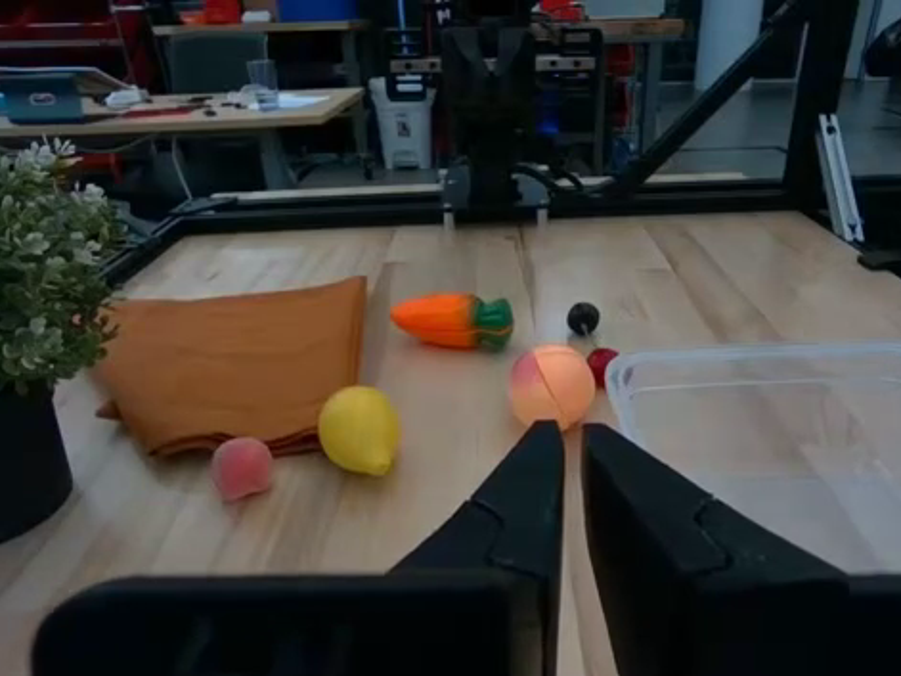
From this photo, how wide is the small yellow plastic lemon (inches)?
1.7
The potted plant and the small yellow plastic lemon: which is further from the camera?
small yellow plastic lemon
